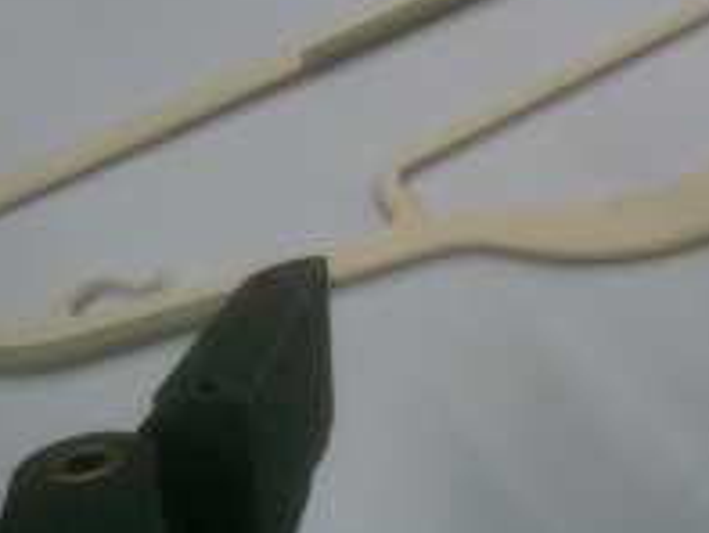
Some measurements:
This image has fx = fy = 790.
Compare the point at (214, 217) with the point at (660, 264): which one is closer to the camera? The point at (660, 264).
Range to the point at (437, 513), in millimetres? 167mm.
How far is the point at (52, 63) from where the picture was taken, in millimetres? 274mm.
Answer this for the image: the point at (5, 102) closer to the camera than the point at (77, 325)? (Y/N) N.
